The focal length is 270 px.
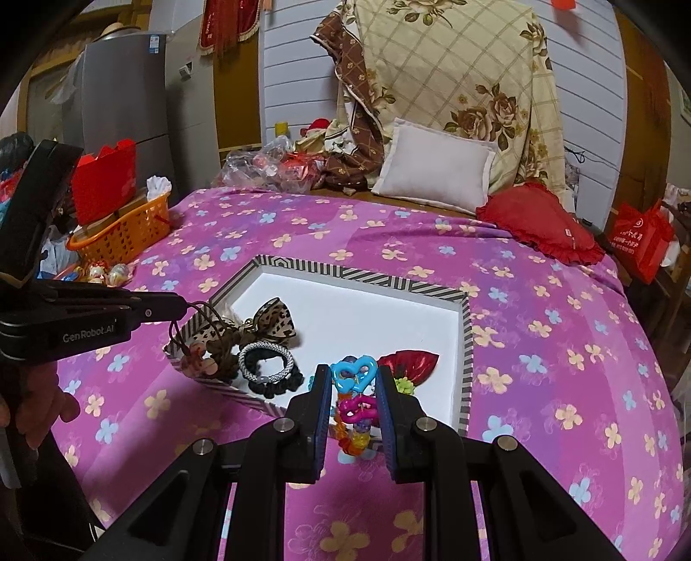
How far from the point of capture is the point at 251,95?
0.972 m

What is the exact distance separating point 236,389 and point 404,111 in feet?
3.605

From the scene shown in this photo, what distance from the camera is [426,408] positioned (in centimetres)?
24.6

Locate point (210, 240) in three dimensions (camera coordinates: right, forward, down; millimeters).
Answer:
(-318, 545, -154)

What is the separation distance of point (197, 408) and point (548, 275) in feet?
2.121

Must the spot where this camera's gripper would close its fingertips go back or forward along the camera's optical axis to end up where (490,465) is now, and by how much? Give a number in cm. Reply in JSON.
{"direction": "back", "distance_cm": 7.2}

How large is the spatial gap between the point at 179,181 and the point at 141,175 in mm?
564

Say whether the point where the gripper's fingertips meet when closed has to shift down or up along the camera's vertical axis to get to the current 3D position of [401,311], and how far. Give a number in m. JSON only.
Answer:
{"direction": "up", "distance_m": 0.030}

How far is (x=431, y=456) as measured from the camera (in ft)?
0.200

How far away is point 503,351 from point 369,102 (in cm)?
95.1

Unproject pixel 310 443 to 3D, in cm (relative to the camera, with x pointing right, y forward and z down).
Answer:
(-1.1, 6.8, 3.9)

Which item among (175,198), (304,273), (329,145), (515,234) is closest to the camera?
(304,273)

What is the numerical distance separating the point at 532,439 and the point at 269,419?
27.5 centimetres

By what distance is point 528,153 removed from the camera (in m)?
0.683

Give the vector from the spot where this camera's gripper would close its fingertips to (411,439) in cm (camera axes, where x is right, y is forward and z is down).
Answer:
(1.7, -6.0, 0.2)

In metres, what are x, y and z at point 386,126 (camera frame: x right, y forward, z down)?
(0.153, 0.875, -0.719)

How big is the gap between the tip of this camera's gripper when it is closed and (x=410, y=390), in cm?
12.1

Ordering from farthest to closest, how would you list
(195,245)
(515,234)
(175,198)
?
(175,198) → (515,234) → (195,245)

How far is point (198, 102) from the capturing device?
1.071 m

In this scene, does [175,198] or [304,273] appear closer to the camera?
[304,273]

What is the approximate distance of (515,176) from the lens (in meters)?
0.769

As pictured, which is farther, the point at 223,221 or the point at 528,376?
the point at 223,221

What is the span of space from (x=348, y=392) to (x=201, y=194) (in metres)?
0.961

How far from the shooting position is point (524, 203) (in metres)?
0.618

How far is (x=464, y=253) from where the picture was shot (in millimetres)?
500

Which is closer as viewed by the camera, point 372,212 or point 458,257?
point 458,257

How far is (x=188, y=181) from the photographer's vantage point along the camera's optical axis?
4.702ft
